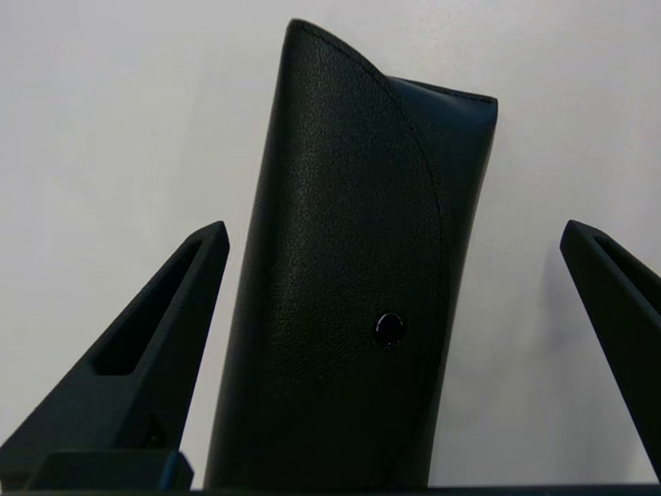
The range from the camera to point (x=247, y=159) is 17.9 cm.
From the camera's viewpoint, the farther of point (x=412, y=207) and point (x=615, y=291) is point (x=412, y=207).
The range from the camera to point (x=321, y=38) is 13.3 cm.
The estimated depth of point (x=360, y=430) from the camera is 12.8 cm.
The straight-line distance between point (x=309, y=76) and point (x=379, y=333) is 7.8 cm.
The scene depth at point (x=309, y=76) is 13.2 cm.
The segment joining point (x=321, y=38) and point (x=615, y=291) has a length of 10.5 cm.
